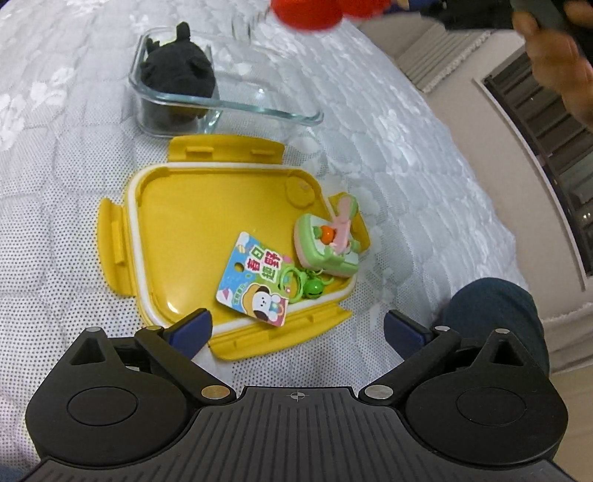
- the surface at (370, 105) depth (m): 0.492
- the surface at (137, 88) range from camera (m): 0.162
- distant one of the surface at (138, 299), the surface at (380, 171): surface at (380, 171)
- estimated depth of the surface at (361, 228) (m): 0.276
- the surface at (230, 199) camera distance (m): 0.222
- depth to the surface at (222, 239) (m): 0.203
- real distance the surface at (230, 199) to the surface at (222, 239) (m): 0.039
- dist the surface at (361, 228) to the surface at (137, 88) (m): 0.242
